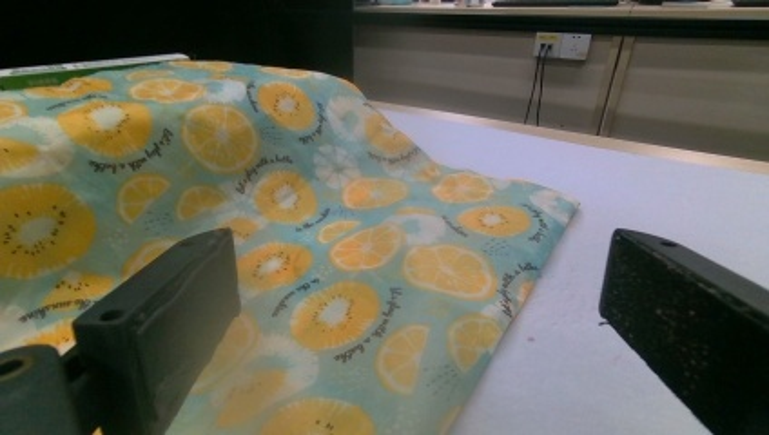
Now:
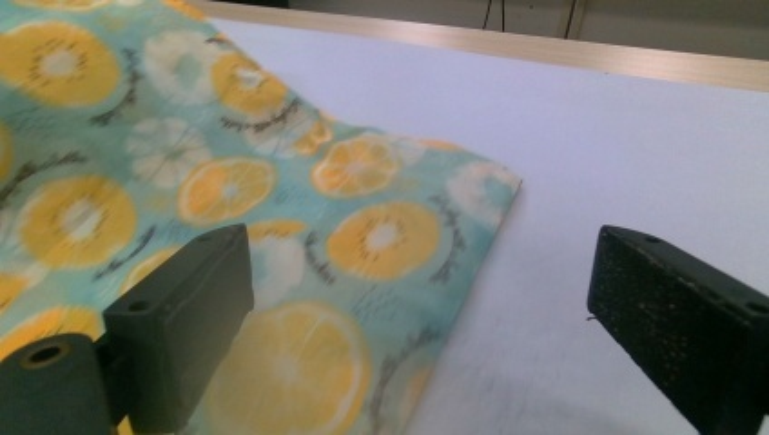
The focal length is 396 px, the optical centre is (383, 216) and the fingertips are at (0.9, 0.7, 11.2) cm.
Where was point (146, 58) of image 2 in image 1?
[328, 110]
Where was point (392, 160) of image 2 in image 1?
[488, 186]
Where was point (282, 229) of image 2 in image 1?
[422, 211]
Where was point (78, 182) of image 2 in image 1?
[286, 174]
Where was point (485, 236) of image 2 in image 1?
[559, 226]
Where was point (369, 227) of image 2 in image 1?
[481, 215]
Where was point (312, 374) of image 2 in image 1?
[462, 275]
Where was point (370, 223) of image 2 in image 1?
[482, 214]
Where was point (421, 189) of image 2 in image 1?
[512, 200]
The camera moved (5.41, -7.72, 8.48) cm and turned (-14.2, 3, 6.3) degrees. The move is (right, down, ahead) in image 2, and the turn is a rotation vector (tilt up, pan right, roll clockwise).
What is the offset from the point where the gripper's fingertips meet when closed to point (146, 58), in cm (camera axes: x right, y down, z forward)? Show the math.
In image 1: (328, 110)
Lens distortion: small
Corrected for the turn = (328, 110) rotated by (14.2, -3, -6.3) degrees = (281, 2)
Parallax in x = 281 − 146 = 135 px
Pixels from centre = 281 − 383 = -102 px
Depth = (focal length × move right − pixels from centre × move ahead) ÷ parallax = (396 × 5.41 − (-102) × 8.48) ÷ 135 = (2142.36 − (-864.96)) ÷ 135 = 3007.32 ÷ 135 = 22.3 cm
Right of the camera ≈ -13.6 cm
Down from the camera ≈ -9.0 cm
From the fingertips = (right, down, depth) − fingertips = (-13.6, -9.0, 22.3) − (0.9, 0.7, 11.2) = (-14.5, -9.7, 11.1) cm
Between the fingers? no
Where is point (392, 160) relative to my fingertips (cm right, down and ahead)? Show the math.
In image 1: (488, 186)
Lens distortion: small
Corrected for the turn = (488, 186) rotated by (14.2, -3, -6.3) degrees = (462, 73)
Parallax in y = 73 − 160 = -87 px
Pixels from centre = 73 − 216 = -143 px
Depth = (focal length × move down − pixels from centre × move ahead) ÷ parallax = (396 × (-7.72) − (-143) × 8.48) ÷ (-87) = (-3057.12 − (-1212.64)) ÷ (-87) = -1844.48 ÷ (-87) = 21.2 cm
Right of the camera = (x − centre x) × depth ÷ focal length = (392 − 383) × 21.2 ÷ 396 = 0.5 cm
Down from the camera = (y − centre y) × depth ÷ focal length = (160 − 216) × 21.2 ÷ 396 = -3.0 cm
From the fingertips = (right, down, depth) − fingertips = (0.5, -3.0, 21.2) − (0.9, 0.7, 11.2) = (-0.4, -3.7, 10.0) cm
Between the fingers? no
